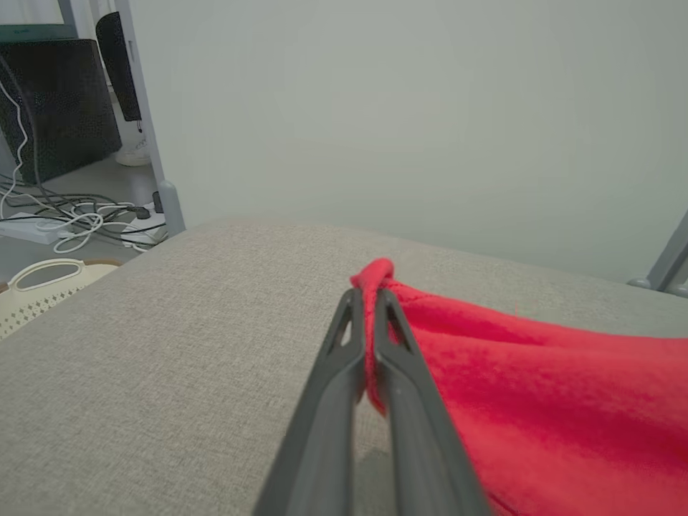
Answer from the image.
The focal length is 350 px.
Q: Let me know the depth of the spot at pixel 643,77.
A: 413 mm
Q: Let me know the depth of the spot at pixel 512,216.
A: 563 mm
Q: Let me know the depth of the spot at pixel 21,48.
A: 1069 mm
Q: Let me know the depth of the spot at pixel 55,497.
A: 158 mm
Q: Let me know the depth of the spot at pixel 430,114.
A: 529 mm
